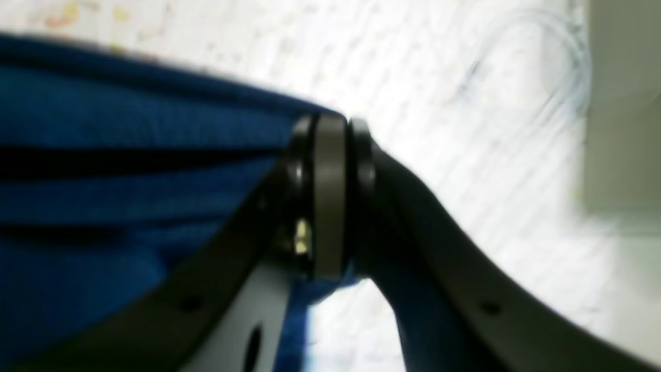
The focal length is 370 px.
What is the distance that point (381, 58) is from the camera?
346 mm

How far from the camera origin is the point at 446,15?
368 mm

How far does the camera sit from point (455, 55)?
1.210 feet

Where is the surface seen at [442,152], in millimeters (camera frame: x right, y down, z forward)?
(110, -32, 358)

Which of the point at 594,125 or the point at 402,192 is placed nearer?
the point at 402,192

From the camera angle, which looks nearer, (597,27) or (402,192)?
(402,192)

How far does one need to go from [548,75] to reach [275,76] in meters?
0.305

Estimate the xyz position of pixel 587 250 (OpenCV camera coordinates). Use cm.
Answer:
(28.3, 7.1, 40.0)

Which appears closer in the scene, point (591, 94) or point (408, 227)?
point (408, 227)

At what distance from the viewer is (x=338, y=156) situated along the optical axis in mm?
97

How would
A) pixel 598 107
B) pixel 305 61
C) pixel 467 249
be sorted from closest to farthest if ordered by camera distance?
pixel 467 249
pixel 305 61
pixel 598 107

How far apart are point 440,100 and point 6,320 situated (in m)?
0.373

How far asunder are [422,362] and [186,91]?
0.249 m

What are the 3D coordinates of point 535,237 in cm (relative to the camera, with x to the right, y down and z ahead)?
(21.4, 5.4, 38.2)

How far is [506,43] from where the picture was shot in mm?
389

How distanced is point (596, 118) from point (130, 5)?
1.525ft

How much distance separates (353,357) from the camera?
320 mm

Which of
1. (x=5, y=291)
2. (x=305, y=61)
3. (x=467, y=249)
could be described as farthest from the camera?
(x=305, y=61)

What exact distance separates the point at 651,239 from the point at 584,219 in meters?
0.110

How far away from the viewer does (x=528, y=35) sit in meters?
0.398

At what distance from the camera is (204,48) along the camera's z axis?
0.989 feet

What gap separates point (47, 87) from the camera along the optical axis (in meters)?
0.244

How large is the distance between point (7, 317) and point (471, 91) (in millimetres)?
411
